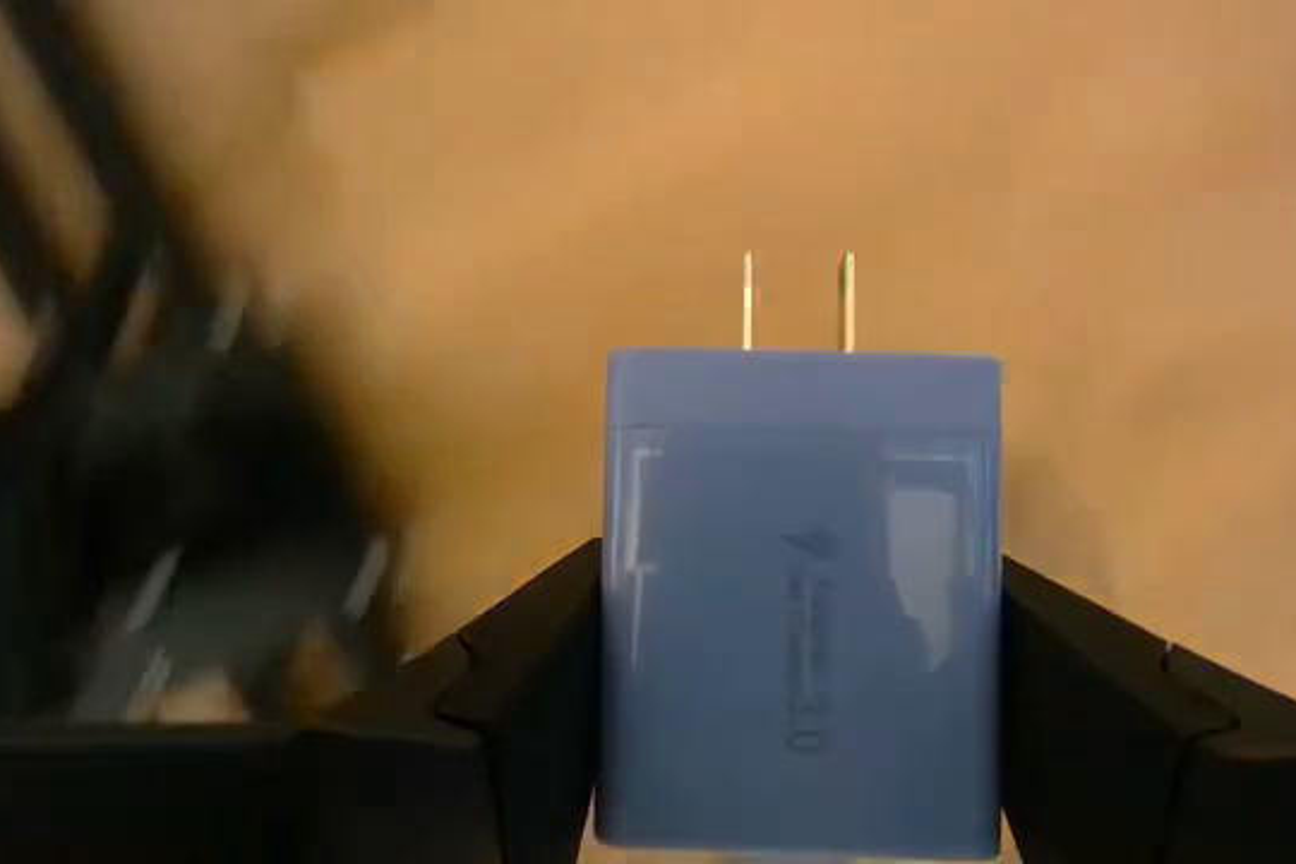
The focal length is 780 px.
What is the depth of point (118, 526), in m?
0.235
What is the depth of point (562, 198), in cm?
28.0
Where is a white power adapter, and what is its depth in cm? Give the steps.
Pixel: (802, 567)
Edges: (606, 552), (999, 561)
Apparent span = sqrt((999 - 606)^2 + (561 - 552)^2) = 393 px
Real span: about 4.4 cm
Distance from the camera = focal length * real span / apparent span = 780 * 4.4 / 393 = 8.7 cm
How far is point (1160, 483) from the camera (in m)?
0.262
